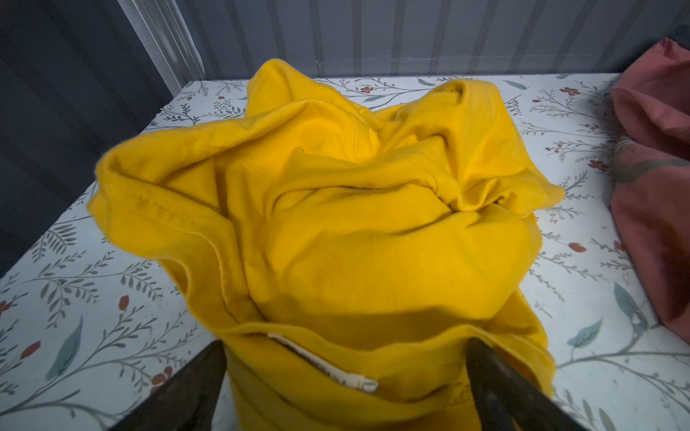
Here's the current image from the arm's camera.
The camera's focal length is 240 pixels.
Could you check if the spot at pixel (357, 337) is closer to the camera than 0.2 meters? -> Yep
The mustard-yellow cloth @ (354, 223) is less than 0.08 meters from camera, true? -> Nope
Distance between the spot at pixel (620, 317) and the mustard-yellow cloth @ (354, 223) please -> Taking depth into account, the spot at pixel (620, 317) and the mustard-yellow cloth @ (354, 223) are 0.163 meters apart.
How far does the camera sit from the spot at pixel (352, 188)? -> From the viewpoint of this photo, the spot at pixel (352, 188) is 0.136 meters away.
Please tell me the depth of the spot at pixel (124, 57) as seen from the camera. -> The z-distance from the camera to the spot at pixel (124, 57) is 0.302 meters.
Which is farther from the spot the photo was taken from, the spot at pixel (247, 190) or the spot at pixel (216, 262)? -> As for the spot at pixel (247, 190) and the spot at pixel (216, 262), the farther away is the spot at pixel (247, 190).
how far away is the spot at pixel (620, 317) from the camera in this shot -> Judging by eye, the spot at pixel (620, 317) is 0.140 meters from the camera.
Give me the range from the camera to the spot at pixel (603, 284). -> Measured from the camera, the spot at pixel (603, 284) is 0.151 meters away.
